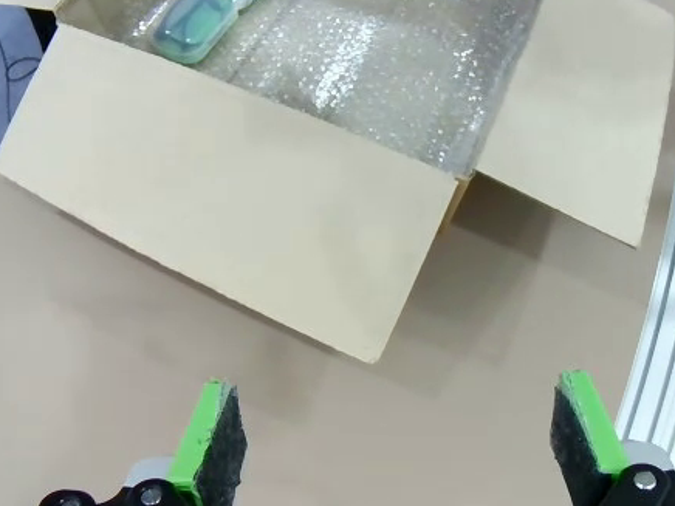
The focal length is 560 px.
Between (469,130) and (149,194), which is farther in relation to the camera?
(469,130)

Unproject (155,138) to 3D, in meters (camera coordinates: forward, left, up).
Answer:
(0.368, 0.126, 0.078)

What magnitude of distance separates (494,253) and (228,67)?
285 millimetres

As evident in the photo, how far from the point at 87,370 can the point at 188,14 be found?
32.5cm

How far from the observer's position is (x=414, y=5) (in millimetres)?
505

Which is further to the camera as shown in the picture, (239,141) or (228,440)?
(239,141)

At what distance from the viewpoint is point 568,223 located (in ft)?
1.458

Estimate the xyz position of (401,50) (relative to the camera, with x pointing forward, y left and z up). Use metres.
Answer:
(0.490, -0.057, 0.186)

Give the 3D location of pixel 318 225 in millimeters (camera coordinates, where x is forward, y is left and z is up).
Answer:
(349, 12, 17)

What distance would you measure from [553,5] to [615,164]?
14.6 cm

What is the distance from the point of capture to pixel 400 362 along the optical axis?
1.328 ft

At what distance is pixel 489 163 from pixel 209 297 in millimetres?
228

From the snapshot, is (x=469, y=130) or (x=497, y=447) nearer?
(x=497, y=447)

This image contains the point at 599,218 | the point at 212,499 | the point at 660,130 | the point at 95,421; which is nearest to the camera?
the point at 212,499

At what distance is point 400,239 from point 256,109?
129mm

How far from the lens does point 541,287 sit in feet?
1.393

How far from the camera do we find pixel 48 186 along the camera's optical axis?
0.372m

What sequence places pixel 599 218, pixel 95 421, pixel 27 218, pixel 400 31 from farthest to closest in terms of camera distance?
pixel 400 31 > pixel 27 218 > pixel 95 421 > pixel 599 218

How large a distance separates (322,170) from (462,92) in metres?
0.191

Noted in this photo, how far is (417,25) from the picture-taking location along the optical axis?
1.638ft

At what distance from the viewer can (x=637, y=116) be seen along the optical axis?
1.173 ft

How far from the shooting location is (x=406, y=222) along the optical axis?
0.344 meters

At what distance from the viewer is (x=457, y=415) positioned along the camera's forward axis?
39.1 cm
